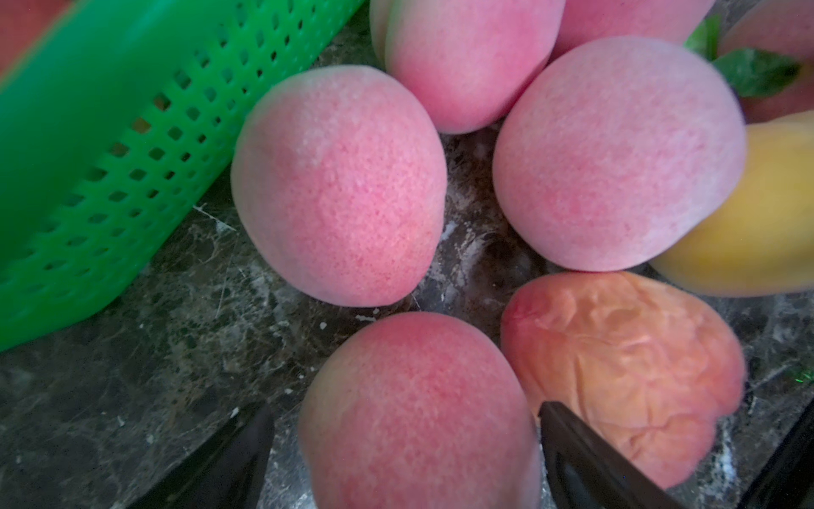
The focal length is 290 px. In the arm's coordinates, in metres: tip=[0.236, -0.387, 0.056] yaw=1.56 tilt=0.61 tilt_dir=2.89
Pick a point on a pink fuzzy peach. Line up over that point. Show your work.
Pink fuzzy peach: pixel (418, 405)
Where the gripper would land: (404, 413)
Error right in the picture ≈ 0.000 m
Error up in the picture ≈ 0.010 m
Picture right, in the arm's axes = (cos(yaw), sin(yaw)) = (cos(1.56), sin(1.56)) = (0.011, 1.000)
Picture up, in the arm's axes = (-sin(yaw), cos(yaw)) = (-1.000, 0.011)
Move = error right × picture right + error up × picture up = 0.000 × (0.011, 1.000) + 0.010 × (-1.000, 0.011) = (-0.010, 0.000) m
Target = tip + move = (0.236, -0.387) + (-0.010, 0.000) = (0.226, -0.387) m
Distance to move = √((-0.010)² + 0.000²) = 0.010 m
Lined up before the move (within 0.02 m)? 0.010 < 0.02, so yes
